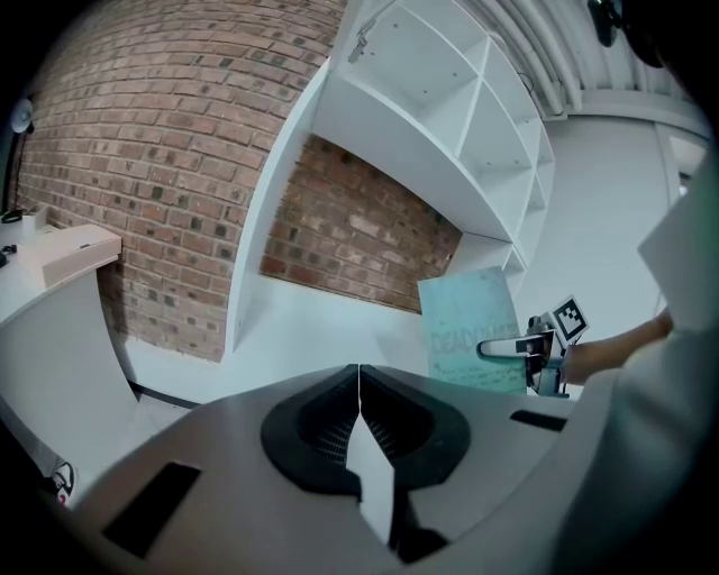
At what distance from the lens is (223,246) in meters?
0.44

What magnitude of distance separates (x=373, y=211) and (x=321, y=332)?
1.442ft

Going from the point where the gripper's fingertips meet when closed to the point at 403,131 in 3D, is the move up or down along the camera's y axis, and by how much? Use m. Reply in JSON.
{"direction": "up", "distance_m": 0.343}

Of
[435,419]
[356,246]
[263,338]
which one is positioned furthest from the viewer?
[356,246]

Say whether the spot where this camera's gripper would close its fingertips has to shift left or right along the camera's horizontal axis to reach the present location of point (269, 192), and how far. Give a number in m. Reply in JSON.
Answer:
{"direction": "left", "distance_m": 0.144}

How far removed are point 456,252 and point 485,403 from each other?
2.486ft

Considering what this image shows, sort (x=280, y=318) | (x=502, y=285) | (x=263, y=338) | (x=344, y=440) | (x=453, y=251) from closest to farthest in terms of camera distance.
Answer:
(x=344, y=440) < (x=502, y=285) < (x=263, y=338) < (x=280, y=318) < (x=453, y=251)

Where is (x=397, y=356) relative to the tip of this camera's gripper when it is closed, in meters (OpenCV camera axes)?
(0.120, 0.184, 0.431)

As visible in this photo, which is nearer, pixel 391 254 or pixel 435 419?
pixel 435 419

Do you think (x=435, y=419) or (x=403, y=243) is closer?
(x=435, y=419)

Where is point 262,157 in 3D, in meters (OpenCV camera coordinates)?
(-0.282, -0.375, 0.383)

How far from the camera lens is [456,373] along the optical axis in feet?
0.81

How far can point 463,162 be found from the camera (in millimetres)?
528

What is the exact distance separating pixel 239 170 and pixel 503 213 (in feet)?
2.94

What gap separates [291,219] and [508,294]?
0.58 m

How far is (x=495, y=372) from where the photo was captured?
220 mm

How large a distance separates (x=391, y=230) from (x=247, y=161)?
536 millimetres

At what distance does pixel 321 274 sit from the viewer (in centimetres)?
59.9

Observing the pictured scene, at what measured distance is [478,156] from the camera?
517mm

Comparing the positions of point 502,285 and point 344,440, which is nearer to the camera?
point 344,440

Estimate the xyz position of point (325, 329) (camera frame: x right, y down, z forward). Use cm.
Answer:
(-9.6, 12.2, 46.4)

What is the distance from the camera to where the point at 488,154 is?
470mm

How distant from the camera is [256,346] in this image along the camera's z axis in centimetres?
32.9

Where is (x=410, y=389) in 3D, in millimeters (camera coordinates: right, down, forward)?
(25, 50, 73)

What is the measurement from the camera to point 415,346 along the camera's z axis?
2.060 ft

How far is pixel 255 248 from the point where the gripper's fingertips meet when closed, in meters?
0.28

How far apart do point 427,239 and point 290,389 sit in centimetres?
76.3
